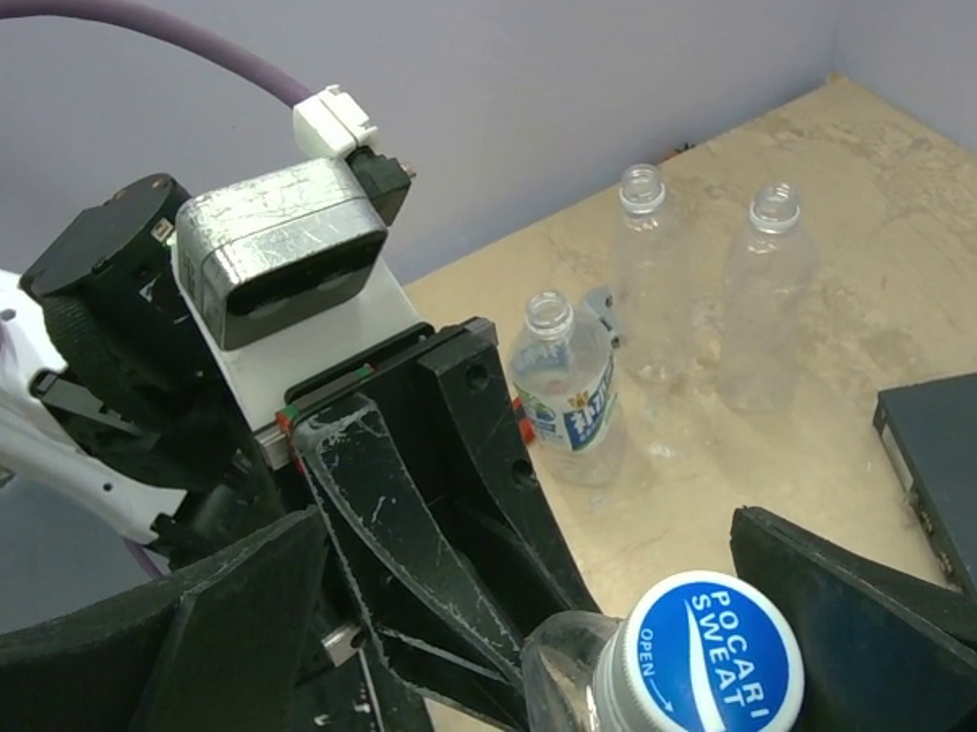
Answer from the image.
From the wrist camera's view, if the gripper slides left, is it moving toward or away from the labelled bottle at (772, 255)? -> Away from.
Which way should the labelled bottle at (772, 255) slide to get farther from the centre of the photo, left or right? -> Right.
